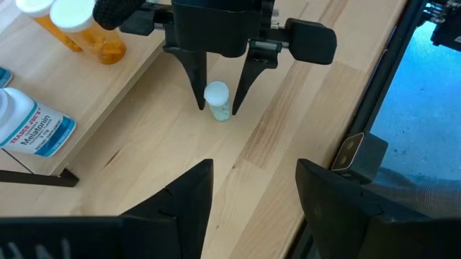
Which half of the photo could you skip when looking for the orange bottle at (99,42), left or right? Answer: right
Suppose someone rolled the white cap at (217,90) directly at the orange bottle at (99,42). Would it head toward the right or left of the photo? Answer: left
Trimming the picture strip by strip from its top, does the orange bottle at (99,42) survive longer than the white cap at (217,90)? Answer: no
